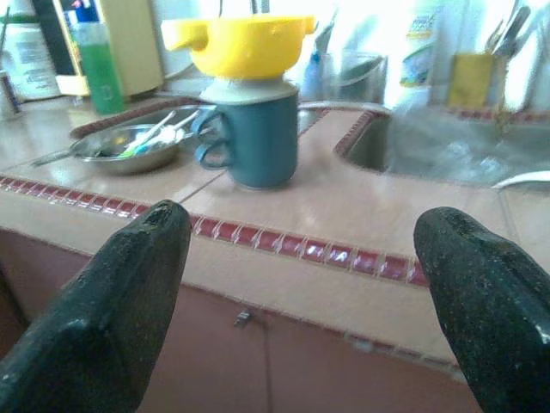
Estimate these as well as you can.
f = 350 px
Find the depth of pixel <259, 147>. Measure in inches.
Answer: Its depth is about 12.9 inches.
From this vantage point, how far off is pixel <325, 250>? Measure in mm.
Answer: 268 millimeters or so.
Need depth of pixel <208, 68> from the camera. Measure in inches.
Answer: I'd estimate 11.9 inches.
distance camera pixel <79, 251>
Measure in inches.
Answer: 16.2 inches from the camera.
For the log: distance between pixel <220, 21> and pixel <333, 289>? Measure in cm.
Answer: I get 22.8 centimeters.
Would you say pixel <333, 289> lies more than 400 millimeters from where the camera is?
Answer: No.
